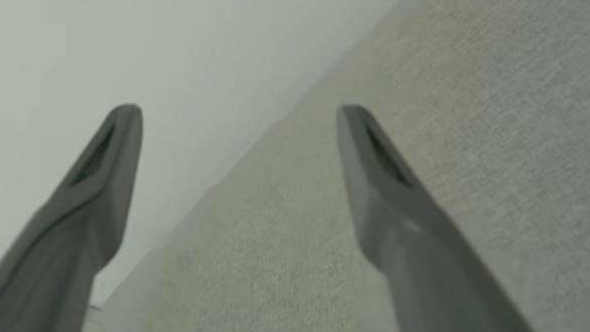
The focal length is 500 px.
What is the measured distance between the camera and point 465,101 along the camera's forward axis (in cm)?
27.5

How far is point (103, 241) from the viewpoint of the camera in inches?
3.28

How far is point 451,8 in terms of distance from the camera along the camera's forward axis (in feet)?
1.09

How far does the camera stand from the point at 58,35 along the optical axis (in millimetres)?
607

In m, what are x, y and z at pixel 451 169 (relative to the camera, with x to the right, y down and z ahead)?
(0.078, 0.000, 0.262)

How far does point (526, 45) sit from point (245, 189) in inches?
11.06

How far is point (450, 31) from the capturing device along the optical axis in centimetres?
31.9

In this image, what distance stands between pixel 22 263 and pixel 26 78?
27.23 inches

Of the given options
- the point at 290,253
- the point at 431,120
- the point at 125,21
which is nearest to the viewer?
the point at 431,120

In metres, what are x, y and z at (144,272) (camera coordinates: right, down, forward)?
(-0.185, 0.130, 0.606)

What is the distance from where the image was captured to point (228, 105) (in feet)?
2.25

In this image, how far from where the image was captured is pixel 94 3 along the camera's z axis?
22.67 inches

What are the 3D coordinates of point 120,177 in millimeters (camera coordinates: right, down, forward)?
(-32, 2, 89)

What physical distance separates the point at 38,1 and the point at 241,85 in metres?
0.29

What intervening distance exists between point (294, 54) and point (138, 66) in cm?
21.4

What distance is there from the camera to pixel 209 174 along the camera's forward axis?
0.78 metres

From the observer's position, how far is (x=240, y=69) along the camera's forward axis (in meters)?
0.65

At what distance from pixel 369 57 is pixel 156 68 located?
1.161 ft

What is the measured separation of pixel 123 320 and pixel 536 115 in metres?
0.50

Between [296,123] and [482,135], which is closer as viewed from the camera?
[482,135]

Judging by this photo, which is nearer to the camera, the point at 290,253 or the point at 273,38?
the point at 290,253

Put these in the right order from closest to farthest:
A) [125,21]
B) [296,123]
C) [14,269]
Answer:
[14,269]
[296,123]
[125,21]

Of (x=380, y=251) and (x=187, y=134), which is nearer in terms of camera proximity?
(x=380, y=251)
